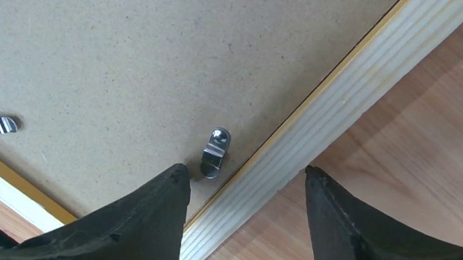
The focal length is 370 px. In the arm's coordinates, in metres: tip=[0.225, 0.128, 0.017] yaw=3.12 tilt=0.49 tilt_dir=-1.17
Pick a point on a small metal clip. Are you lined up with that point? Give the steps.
Small metal clip: pixel (214, 152)
Going straight down, the gripper lands at: (248, 173)
Gap right in the picture ≈ -0.013 m
Gap up in the picture ≈ 0.009 m
Picture right, in the arm's axes = (cos(yaw), sin(yaw)) = (cos(3.12), sin(3.12)) = (-1.000, 0.022)
Picture up, in the arm's axes = (-sin(yaw), cos(yaw)) = (-0.022, -1.000)
Move = gap right * picture right + gap up * picture up = -0.013 * (-1.000, 0.022) + 0.009 * (-0.022, -1.000) = (0.013, -0.009) m
New position = tip + move = (0.225, 0.128) + (0.013, -0.009) = (0.238, 0.119) m
Length of the move = sqrt(0.013^2 + (-0.009)^2) = 0.016 m
Lined up (within 0.02 m)? 0.016 < 0.02, so yes
